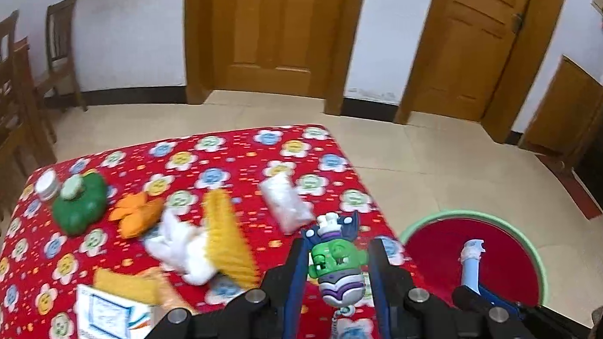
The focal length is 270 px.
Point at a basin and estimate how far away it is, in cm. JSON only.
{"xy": [538, 268], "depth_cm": 29.4}
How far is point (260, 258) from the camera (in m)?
0.236
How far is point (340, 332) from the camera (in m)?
0.196
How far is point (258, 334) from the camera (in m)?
0.062
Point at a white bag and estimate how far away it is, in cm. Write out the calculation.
Location: (286, 201)
Edge pixels: (270, 211), (298, 194)
Apparent size = sqrt((298 - 270)**2 + (211 - 194)**2) = 33 px
Physical size ~ 3.5 cm
Depth = focal length * physical size / apparent size = 270 * 3.5 / 33 = 28.6 cm
